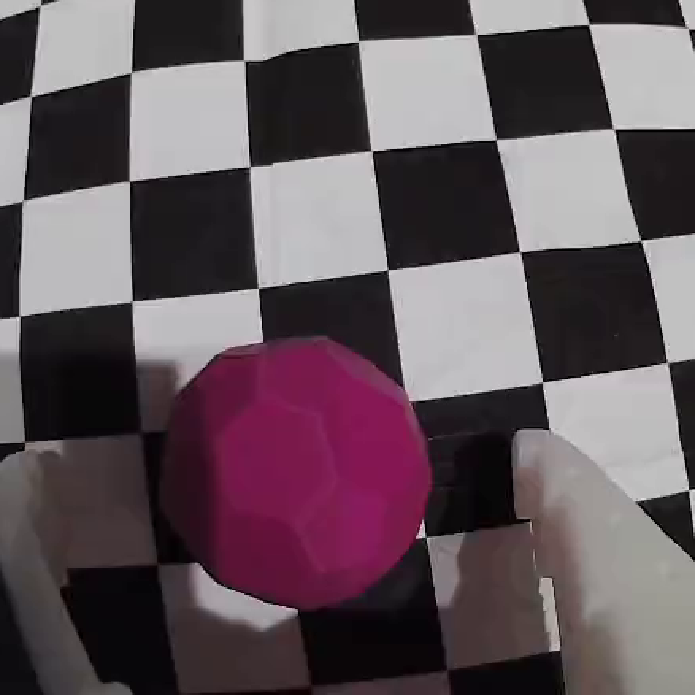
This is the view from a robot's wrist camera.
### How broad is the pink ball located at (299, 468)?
31 mm, roughly.

